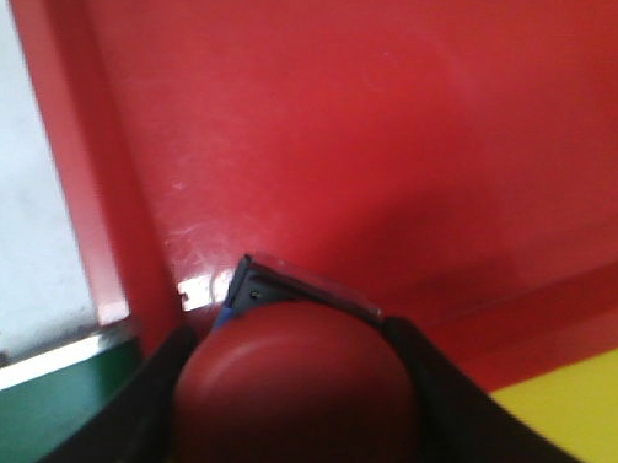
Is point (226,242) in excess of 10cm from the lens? yes
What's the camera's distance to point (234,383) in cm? 8cm
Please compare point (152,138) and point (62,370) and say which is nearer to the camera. point (62,370)
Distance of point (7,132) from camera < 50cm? yes
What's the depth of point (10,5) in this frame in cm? 23cm
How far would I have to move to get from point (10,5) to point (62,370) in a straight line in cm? 14cm
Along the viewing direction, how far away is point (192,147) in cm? 26cm
